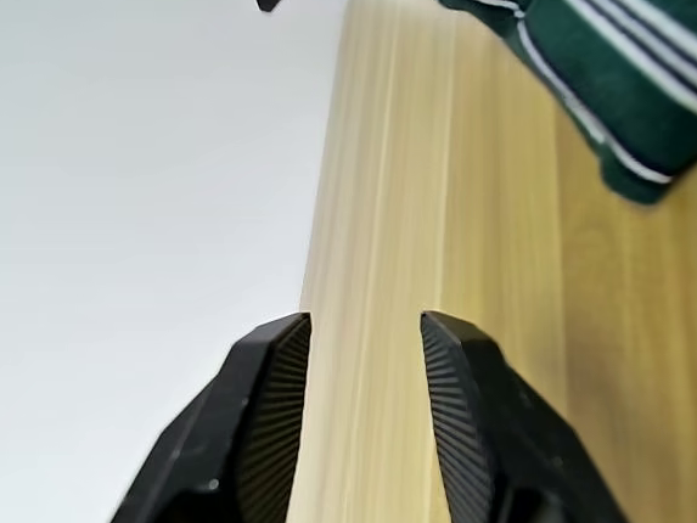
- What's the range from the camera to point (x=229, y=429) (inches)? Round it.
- Maybe 2 inches.
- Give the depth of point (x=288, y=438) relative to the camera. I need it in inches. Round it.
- Around 3 inches.
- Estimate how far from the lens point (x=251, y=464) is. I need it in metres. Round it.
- 0.06 metres or so.
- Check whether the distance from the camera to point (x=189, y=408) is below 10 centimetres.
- Yes
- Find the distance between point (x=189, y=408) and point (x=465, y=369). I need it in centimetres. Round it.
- About 5 centimetres apart.
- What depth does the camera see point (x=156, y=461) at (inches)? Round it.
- Its depth is about 2 inches.
